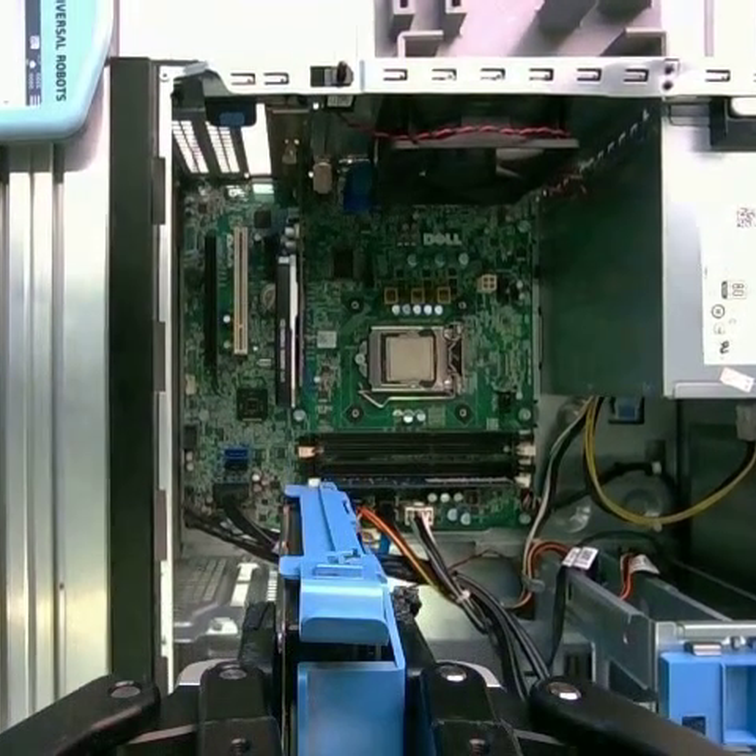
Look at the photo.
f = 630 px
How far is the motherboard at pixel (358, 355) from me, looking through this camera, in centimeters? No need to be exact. That's 43 cm.
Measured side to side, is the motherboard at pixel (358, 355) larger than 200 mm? Yes.
